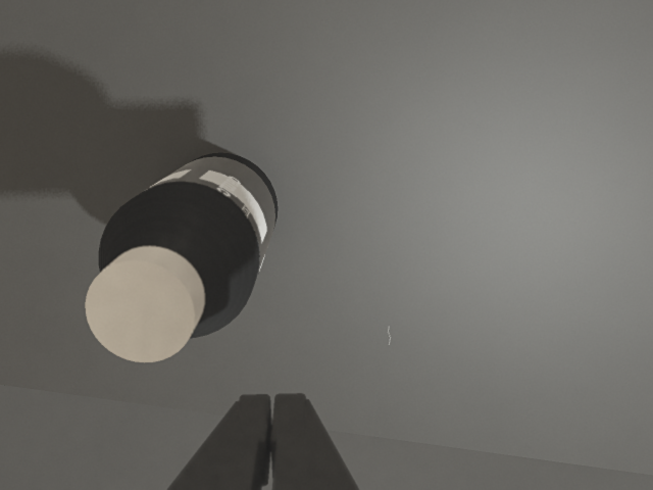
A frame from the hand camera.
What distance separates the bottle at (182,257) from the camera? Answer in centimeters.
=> About 16.0 centimeters
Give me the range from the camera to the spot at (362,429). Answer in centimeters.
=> About 30.9 centimeters
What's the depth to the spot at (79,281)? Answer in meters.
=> About 0.285 meters
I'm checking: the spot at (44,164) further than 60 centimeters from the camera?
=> No
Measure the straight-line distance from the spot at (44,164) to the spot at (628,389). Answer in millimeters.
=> About 316 millimeters
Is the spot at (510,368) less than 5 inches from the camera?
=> No
